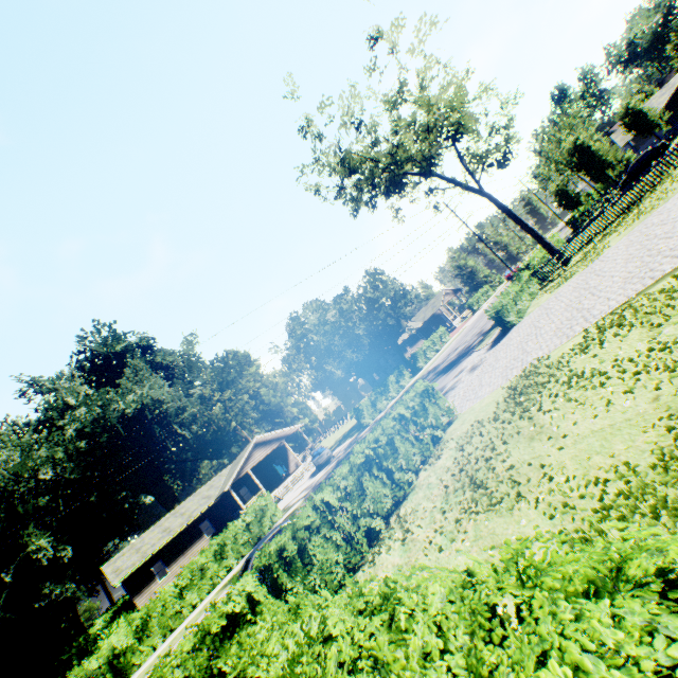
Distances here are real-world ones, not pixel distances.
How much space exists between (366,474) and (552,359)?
630cm

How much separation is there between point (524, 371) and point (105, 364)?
65.5 metres

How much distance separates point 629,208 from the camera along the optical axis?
2144 centimetres

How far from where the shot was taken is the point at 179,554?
107 feet

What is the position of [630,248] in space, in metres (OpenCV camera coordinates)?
(11.24, -3.49, 13.05)

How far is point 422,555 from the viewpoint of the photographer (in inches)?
284

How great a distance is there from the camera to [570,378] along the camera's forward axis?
7.30 meters

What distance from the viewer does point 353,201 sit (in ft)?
103

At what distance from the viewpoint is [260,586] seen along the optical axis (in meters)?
7.68

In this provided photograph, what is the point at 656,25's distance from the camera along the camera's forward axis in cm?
7744

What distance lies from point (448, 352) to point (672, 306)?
1190 inches

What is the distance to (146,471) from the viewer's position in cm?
4672

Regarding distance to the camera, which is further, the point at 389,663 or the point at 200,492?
the point at 200,492

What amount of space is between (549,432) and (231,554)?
22436 millimetres

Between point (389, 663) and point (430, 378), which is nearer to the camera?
point (389, 663)

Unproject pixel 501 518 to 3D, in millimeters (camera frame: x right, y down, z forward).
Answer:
(2964, 3273, 6180)

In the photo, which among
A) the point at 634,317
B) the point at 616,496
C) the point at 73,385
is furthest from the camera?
the point at 73,385

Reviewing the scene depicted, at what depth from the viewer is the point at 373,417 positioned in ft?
110

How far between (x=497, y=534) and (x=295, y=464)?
39801 millimetres

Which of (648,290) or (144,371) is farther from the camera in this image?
(144,371)

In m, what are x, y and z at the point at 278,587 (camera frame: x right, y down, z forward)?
(-1.47, 6.01, 8.20)

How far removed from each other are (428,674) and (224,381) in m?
59.6

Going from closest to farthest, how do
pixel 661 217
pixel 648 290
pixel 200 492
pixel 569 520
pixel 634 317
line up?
pixel 569 520
pixel 634 317
pixel 648 290
pixel 661 217
pixel 200 492
